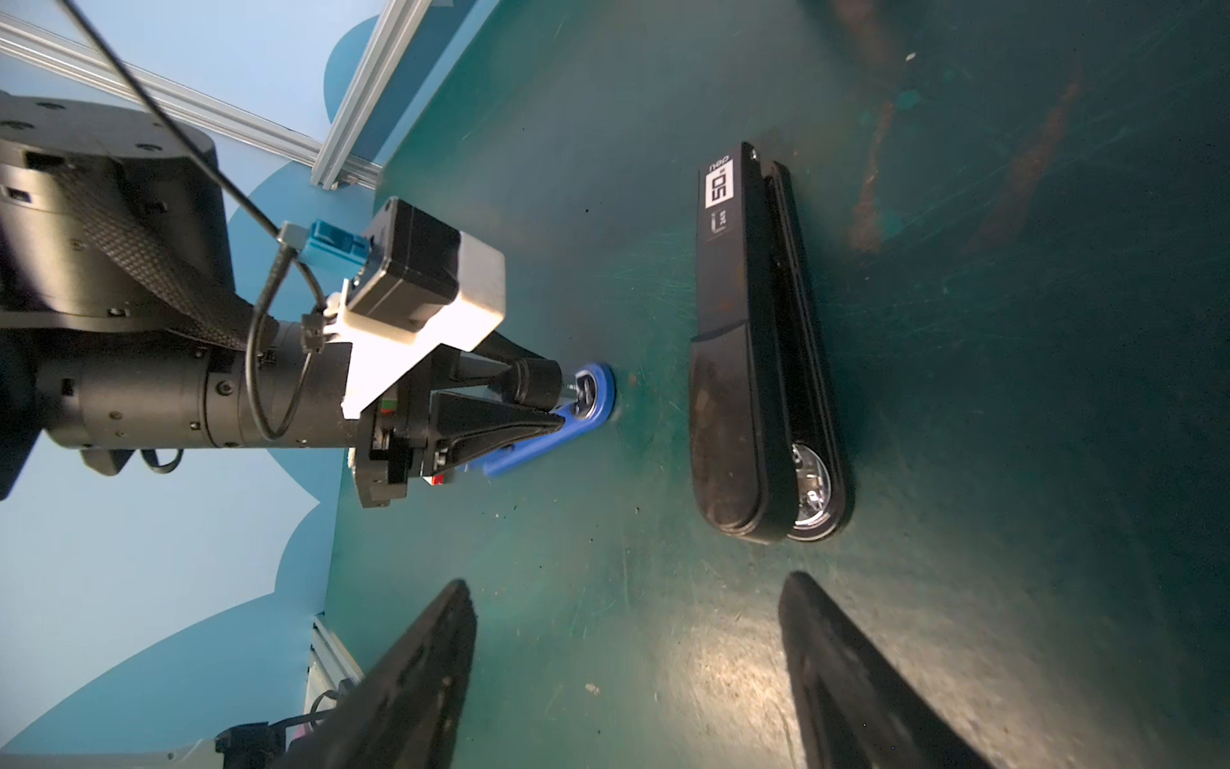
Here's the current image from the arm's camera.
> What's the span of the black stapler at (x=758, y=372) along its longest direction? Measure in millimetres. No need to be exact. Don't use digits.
One hundred thirty-nine millimetres
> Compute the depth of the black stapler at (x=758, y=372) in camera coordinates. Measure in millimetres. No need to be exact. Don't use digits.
One hundred forty-three millimetres
